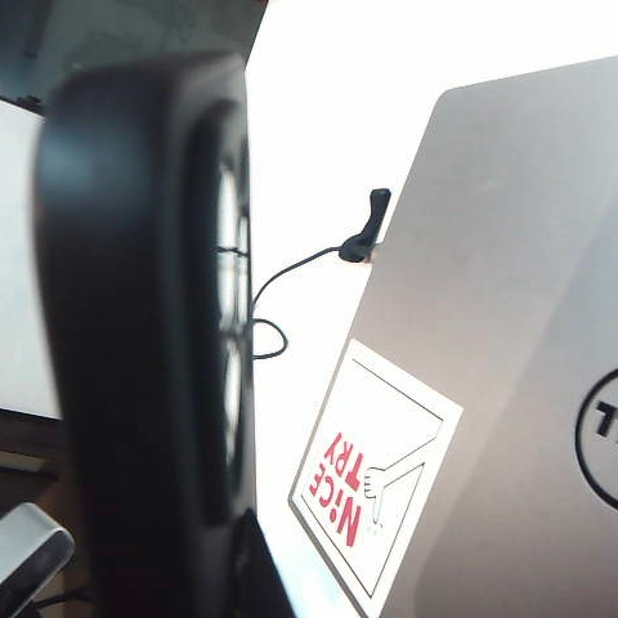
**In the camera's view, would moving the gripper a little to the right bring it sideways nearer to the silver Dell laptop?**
yes

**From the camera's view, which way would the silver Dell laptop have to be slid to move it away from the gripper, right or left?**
right

